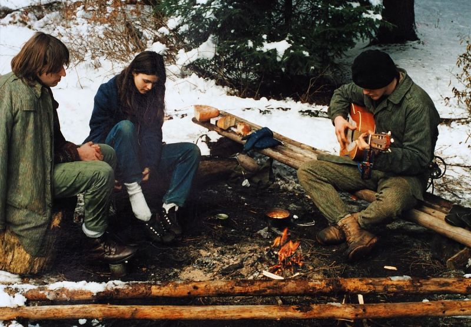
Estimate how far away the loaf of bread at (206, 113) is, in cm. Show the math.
Endpoints: (193, 113), (219, 113)
True size ≈ 37.0 cm
Apparent size = 219 - 193 = 26 px
Focal length ≈ 430 px
Depth = focal length × true size / apparent size = 430 × 37.0 / 26 = 611.9 cm
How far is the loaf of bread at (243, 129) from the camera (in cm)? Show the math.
Endpoints: (235, 129), (251, 129)
True size ≈ 21.7 cm
Apparent size = 251 - 235 = 16 px
Depth = focal length × true size / apparent size = 430 × 21.7 / 16 = 583.2 cm
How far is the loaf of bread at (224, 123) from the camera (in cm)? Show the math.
Endpoints: (216, 122), (235, 122)
True size ≈ 27.6 cm
Apparent size = 235 - 216 = 19 px
Depth = focal length × true size / apparent size = 430 × 27.6 / 19 = 624.6 cm
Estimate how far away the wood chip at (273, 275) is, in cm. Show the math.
Endpoints: (262, 271), (284, 279)
True size ≈ 20.6 cm
Apparent size = √((284 - 262)² + (279 - 271)²) = 23 px
Depth = focal length × true size / apparent size = 430 × 20.6 / 23 = 385.1 cm
